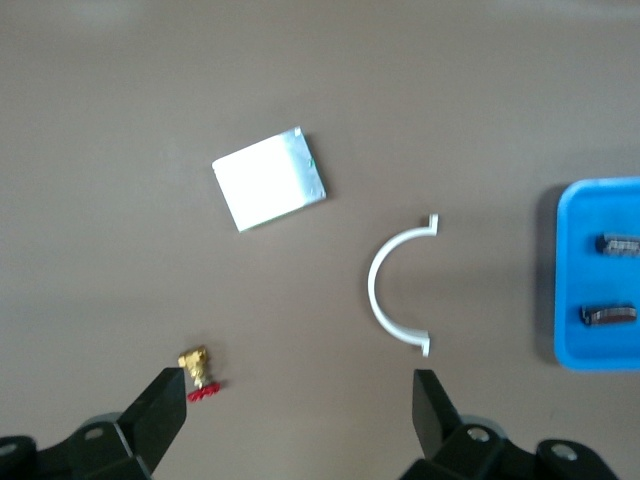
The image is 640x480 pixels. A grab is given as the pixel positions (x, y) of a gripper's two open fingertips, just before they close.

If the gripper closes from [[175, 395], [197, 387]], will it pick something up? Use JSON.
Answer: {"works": false, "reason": "finger_hits_object"}

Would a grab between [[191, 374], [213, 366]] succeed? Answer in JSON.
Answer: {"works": true}

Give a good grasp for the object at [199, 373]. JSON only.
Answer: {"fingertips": [[188, 373], [214, 368]]}

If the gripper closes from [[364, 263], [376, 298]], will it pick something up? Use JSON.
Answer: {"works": false, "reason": "finger_hits_object"}

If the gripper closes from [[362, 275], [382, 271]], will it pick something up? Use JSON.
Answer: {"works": true}

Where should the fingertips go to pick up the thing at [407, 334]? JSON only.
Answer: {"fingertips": [[360, 282], [380, 283]]}

